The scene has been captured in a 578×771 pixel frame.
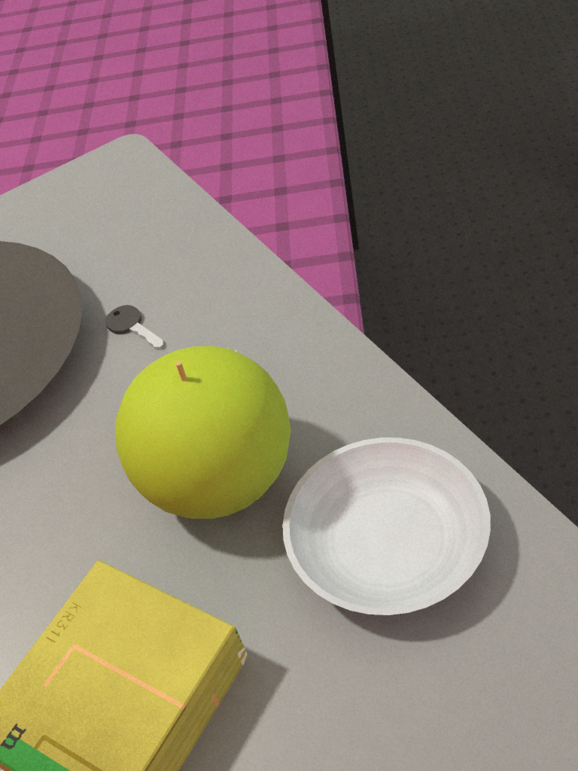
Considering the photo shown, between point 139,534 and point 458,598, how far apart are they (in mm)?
152

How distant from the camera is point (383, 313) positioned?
1.821m

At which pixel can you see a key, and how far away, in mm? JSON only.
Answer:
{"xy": [131, 324], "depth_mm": 521}

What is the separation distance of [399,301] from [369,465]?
4.734 feet

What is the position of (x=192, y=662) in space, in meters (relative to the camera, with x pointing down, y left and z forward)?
(0.108, 0.038, 0.349)

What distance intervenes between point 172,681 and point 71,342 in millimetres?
217

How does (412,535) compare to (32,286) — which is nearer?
(412,535)

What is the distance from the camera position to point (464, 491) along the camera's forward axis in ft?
1.311

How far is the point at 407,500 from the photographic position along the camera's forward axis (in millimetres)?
412

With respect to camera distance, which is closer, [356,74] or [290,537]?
[290,537]

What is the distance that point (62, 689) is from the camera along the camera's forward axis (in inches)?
13.79

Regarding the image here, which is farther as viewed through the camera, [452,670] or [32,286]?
[32,286]

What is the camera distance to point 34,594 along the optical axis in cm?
41.5

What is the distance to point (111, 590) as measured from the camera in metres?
0.376

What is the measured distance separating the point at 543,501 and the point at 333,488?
95 mm

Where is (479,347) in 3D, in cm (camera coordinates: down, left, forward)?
(-7.3, -36.4, 172.1)

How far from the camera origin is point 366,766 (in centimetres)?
34.2

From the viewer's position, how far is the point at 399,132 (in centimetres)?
222.6
